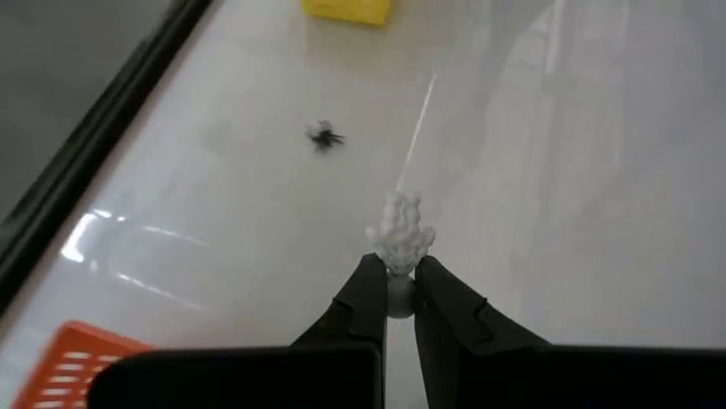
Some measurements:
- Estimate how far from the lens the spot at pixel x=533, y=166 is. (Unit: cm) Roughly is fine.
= 30
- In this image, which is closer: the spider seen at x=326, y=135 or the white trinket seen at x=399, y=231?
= white trinket
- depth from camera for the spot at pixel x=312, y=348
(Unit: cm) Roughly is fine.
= 4
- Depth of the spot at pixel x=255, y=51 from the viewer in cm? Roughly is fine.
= 38
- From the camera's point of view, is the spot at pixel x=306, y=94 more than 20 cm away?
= Yes
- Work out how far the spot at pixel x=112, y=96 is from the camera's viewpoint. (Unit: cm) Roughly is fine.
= 35
